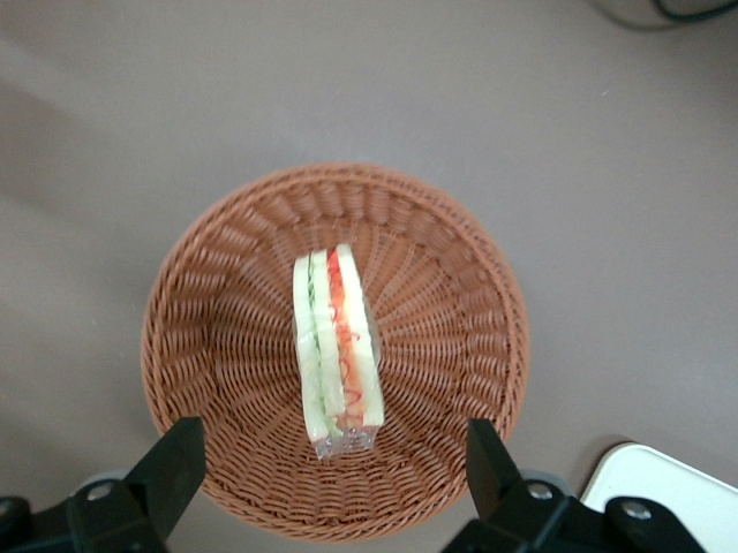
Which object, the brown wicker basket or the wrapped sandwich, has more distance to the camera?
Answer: The brown wicker basket.
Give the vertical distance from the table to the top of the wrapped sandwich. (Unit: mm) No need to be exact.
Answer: 130 millimetres.
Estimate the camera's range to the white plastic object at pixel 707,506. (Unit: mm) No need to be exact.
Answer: 422 millimetres.
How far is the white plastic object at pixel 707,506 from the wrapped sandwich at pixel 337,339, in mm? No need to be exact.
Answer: 402 millimetres.
